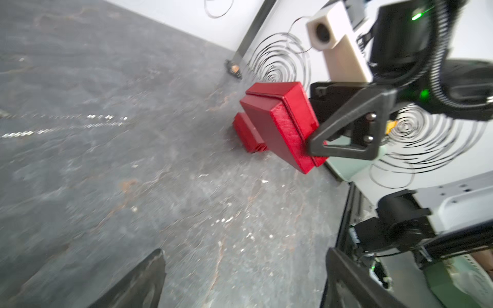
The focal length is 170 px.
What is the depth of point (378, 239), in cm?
36.7
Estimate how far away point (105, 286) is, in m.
0.14
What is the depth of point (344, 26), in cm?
16.4
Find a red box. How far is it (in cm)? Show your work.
Location: (254, 143)
Opposite edges: (237, 113), (258, 151)
Apparent size = √((258 - 237)² + (151 - 113)²) = 43 px
Actual size ≈ 9.2 cm
Depth = focal length × actual size / apparent size = 170 × 9.2 / 43 = 36.4 cm
